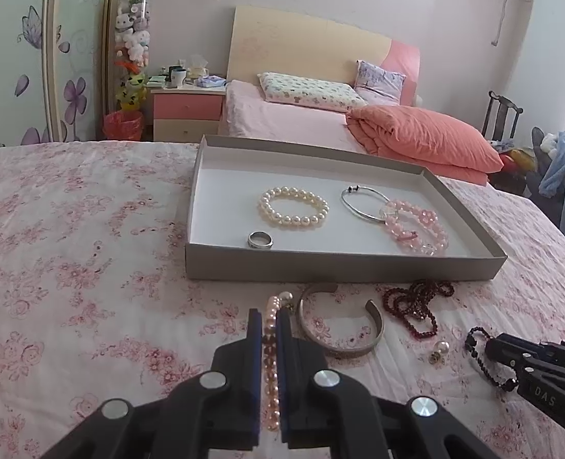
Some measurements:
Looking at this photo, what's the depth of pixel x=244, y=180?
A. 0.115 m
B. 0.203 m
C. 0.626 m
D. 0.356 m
D
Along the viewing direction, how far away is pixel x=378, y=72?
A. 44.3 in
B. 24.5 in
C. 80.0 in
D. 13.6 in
C
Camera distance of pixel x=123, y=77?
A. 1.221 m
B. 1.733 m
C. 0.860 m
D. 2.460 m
B
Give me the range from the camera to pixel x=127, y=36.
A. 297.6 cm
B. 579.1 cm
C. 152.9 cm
C
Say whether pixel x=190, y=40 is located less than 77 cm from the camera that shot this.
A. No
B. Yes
A
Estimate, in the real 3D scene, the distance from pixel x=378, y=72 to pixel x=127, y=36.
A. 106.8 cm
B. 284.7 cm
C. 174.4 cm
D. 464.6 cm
C
